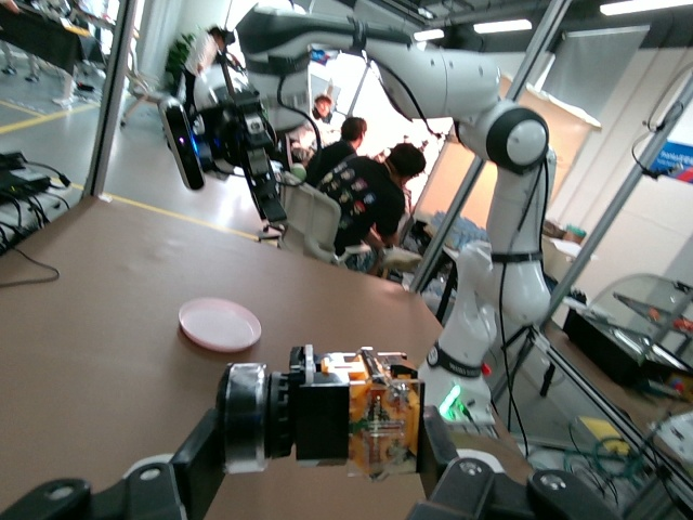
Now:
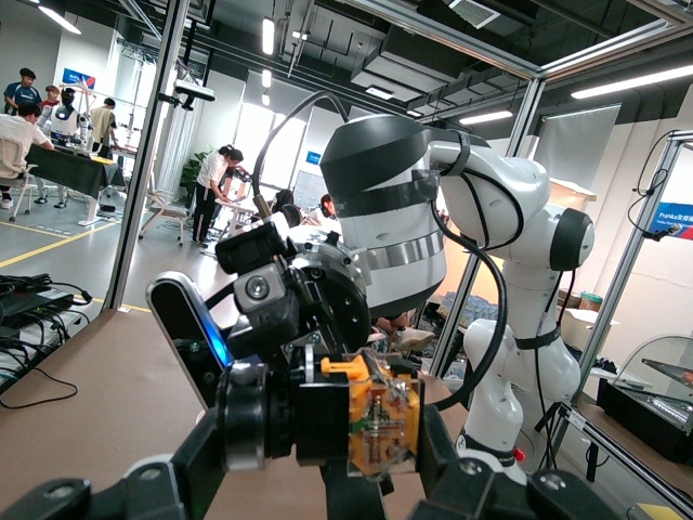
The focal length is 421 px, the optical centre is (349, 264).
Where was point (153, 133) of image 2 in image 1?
[132, 3]
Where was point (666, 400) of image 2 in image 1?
[626, 332]
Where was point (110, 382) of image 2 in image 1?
[93, 270]
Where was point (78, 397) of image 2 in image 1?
[60, 281]
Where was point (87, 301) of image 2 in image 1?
[65, 186]
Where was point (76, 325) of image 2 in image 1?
[55, 209]
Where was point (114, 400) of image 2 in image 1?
[96, 287]
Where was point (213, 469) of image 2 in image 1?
on the gripper
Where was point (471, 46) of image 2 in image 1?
out of view
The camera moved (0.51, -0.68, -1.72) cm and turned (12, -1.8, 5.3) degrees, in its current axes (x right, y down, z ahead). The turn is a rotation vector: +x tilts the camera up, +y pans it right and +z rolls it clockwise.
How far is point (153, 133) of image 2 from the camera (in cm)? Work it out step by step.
Match in image 1: (132, 3)
Lens distortion: small
Without the rotation = (132, 3) rotated by (-12, 1.8, -5.3) degrees = (151, 133)
Parallax in x = 151 − 153 = -2 px, too small to triangulate
Estimated depth ≈ 125.3 cm
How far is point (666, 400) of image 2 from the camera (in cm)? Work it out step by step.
Match in image 1: (626, 332)
Lens distortion: small
Without the rotation = (626, 332) rotated by (-12, 1.8, -5.3) degrees = (670, 400)
Parallax in x = 670 − 666 = 4 px, too small to triangulate
Estimated depth ≈ 176.4 cm
